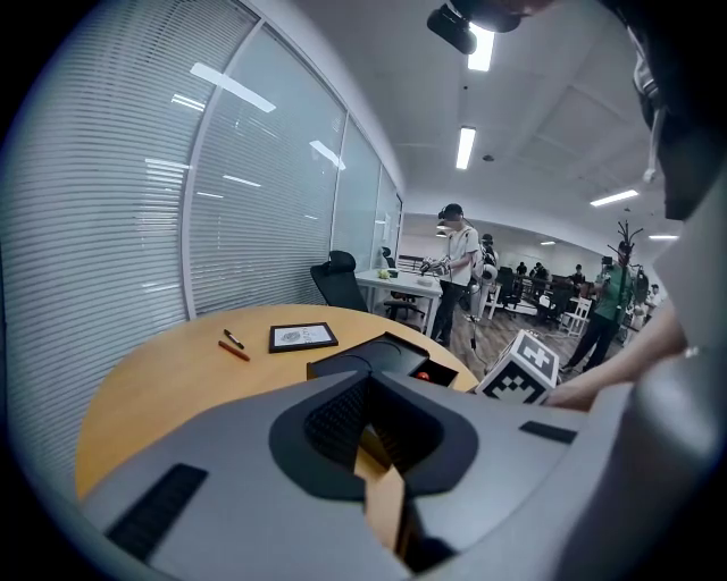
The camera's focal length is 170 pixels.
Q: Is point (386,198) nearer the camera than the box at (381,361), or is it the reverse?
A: The box at (381,361), by the look of it.
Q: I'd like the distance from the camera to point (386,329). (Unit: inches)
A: Roughly 26.1in from the viewpoint.
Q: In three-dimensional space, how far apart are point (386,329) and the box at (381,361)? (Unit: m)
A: Around 0.316m, point to point.
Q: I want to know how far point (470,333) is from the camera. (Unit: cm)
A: I'd say 247.2cm.
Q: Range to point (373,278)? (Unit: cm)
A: About 179.5cm from the camera.
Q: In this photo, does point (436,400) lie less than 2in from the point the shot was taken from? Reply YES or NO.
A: NO
